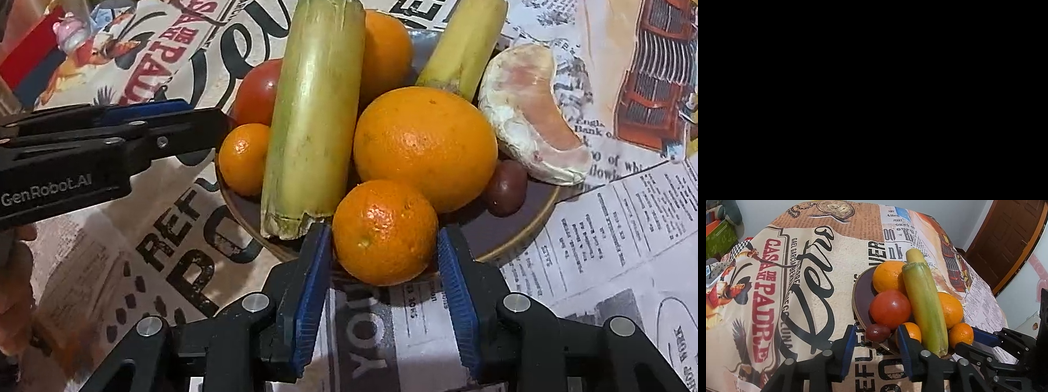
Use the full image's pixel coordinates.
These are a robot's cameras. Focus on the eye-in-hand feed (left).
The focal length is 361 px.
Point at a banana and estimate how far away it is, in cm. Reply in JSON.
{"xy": [465, 42], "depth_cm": 19.9}
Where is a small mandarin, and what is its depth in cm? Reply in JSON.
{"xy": [245, 156], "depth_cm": 15.2}
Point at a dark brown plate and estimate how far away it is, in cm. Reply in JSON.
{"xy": [527, 223], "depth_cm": 14.0}
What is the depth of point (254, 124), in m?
0.16
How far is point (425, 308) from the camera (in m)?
0.14
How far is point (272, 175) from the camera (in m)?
0.14
